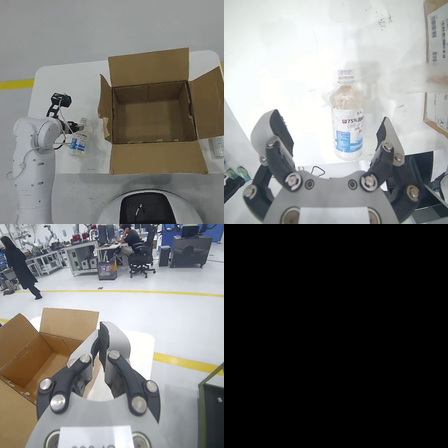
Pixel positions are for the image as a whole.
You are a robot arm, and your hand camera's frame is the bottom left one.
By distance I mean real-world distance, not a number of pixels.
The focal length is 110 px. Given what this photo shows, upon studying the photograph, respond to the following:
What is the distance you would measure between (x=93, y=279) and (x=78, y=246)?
1.080 meters

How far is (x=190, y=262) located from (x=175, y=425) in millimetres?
3724

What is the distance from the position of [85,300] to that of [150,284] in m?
1.518

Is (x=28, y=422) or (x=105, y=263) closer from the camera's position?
(x=28, y=422)

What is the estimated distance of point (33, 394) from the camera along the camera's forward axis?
441mm

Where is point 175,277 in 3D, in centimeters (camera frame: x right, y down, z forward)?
(152.5, -140.0, 256.1)

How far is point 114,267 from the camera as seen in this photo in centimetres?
275.3

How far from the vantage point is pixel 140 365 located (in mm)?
492

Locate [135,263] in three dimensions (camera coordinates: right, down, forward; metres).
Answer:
(0.621, -1.935, 2.761)

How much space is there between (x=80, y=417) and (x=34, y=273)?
597.1 centimetres

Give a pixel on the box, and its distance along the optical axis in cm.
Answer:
[29,355], 46.1 cm

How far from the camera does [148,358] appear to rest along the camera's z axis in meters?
0.509

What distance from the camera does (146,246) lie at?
2.406 m

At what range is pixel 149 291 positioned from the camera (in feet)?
7.307

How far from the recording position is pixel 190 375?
101.5cm

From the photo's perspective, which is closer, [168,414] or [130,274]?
[168,414]

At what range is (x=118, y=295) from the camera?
2.258 metres

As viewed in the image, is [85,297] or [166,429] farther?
[85,297]
